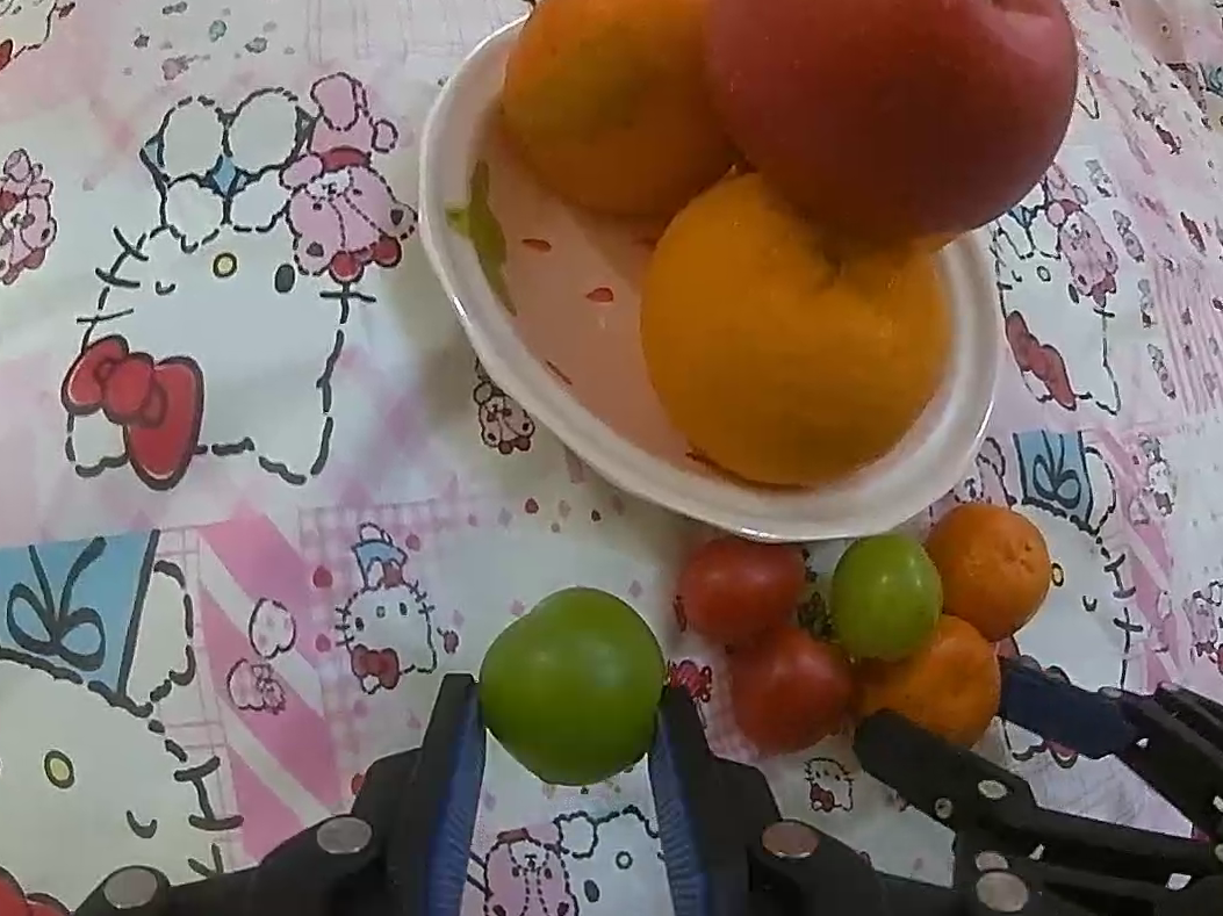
From this photo, how wide is the green fruit? I need it in millimetres. Roughly is fine.
Answer:
31
closest to cam between the green fruit and the pink cartoon-print cloth?
Answer:
green fruit
Please report the distance between the lens and the red apple. I need it in millimetres. Roughly is fine.
Answer:
91
